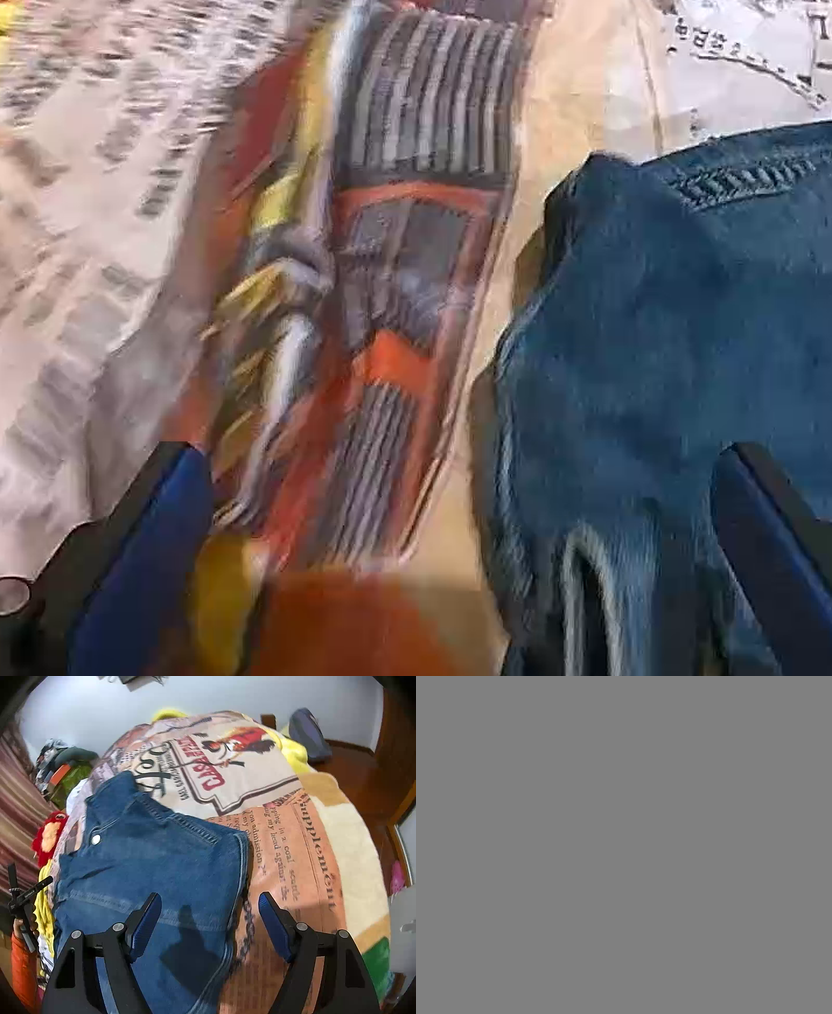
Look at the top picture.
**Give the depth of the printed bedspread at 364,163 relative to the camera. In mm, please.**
around 200 mm

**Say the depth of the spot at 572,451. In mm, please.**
around 147 mm

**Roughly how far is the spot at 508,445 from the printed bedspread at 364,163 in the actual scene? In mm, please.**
around 92 mm

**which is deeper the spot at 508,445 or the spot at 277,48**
the spot at 277,48

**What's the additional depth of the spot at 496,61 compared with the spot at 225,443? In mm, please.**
around 34 mm

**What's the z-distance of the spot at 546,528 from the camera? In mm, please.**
around 148 mm

